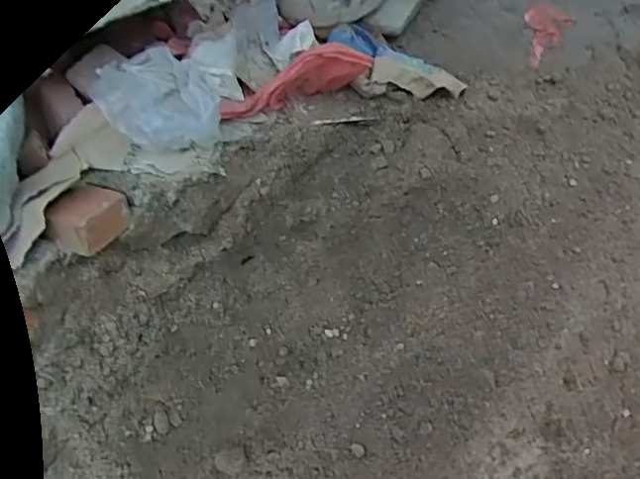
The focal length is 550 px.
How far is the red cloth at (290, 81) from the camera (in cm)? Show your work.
Endpoints: (219, 109), (373, 58)
Physical size ~ 24.5 cm
Size in the image = sqrt((373 - 219)**2 + (109 - 58)**2) = 162 px
Depth = focal length * physical size / size in the image = 550 * 24.5 / 162 = 83.2 cm
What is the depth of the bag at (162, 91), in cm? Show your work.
Endpoints: (90, 97), (220, 97)
Physical size ~ 18.3 cm
Size in the image = 220 - 90 = 130 px
Depth = focal length * physical size / size in the image = 550 * 18.3 / 130 = 77.4 cm
